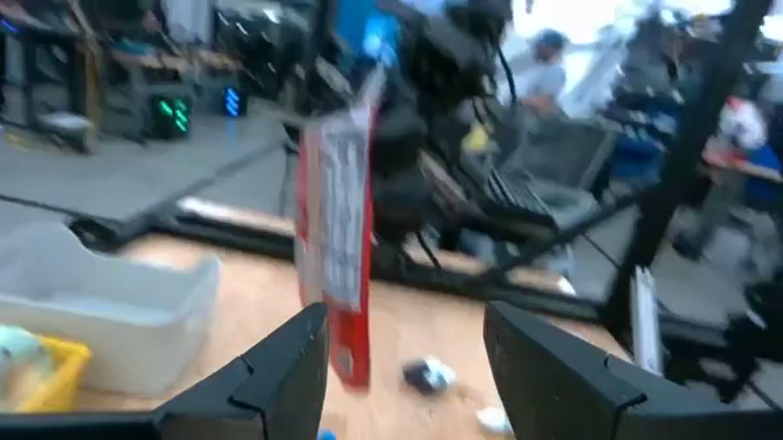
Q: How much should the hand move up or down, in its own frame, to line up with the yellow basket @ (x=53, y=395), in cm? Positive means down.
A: +14.7
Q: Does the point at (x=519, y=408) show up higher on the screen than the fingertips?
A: no
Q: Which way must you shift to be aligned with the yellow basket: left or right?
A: left
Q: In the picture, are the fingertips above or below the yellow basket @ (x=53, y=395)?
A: above
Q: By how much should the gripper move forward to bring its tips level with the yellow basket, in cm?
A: 14.4
